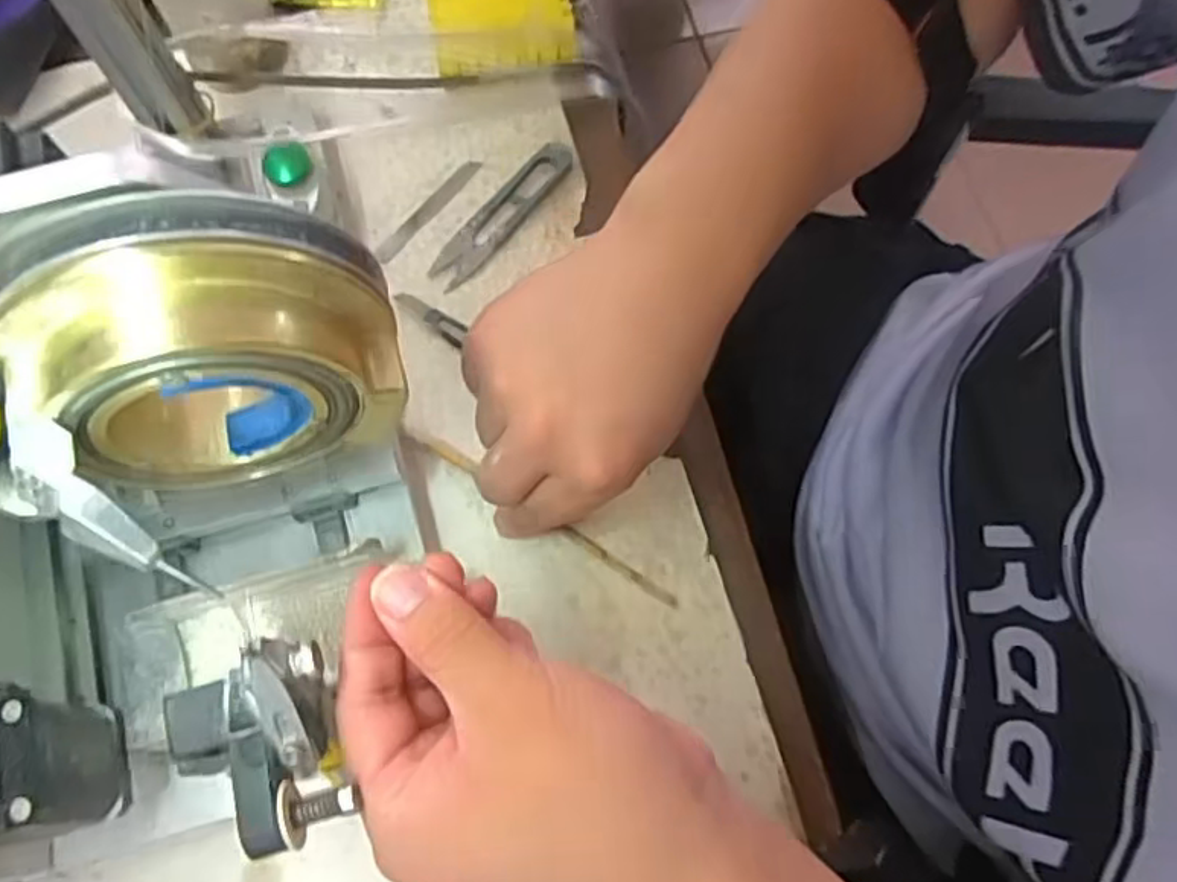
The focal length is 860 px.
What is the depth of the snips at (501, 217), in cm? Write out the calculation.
Edge pixels: (567, 146), (441, 278)
True span ~ 9.8 cm
Apparent span = sqrt((567 - 441)**2 + (278 - 146)**2) = 182 px
Depth = focal length * true span / apparent span = 860 * 9.8 / 182 = 46.3 cm
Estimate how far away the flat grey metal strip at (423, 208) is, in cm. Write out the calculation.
Edge pixels: (378, 260), (478, 161)
True span ~ 7.7 cm
Apparent span = sqrt((478 - 378)**2 + (260 - 161)**2) = 141 px
Depth = focal length * true span / apparent span = 860 * 7.7 / 141 = 47.0 cm
